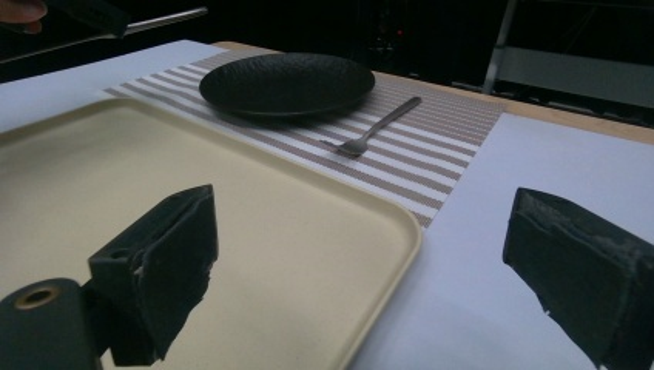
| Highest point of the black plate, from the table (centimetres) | 2.1 |
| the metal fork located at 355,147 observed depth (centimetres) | 31.6 |
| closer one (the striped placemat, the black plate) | striped placemat |
